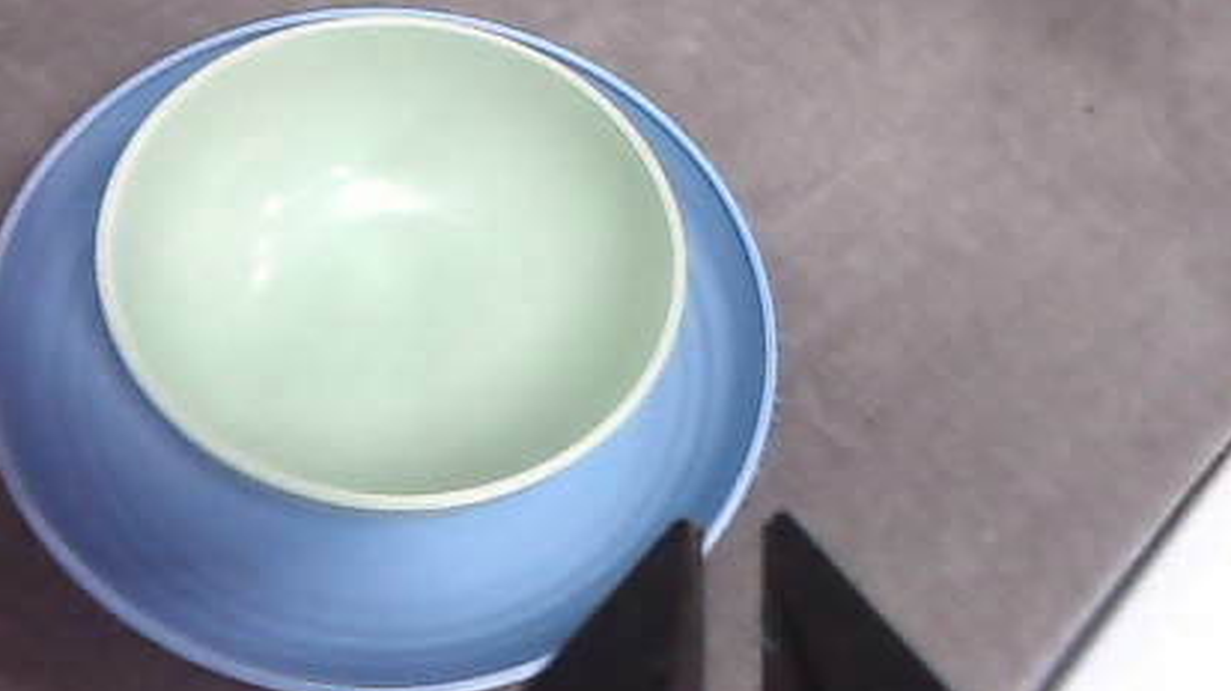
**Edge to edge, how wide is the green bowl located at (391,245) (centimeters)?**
14.3 centimeters

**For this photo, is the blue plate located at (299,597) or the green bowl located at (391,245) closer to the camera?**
The blue plate

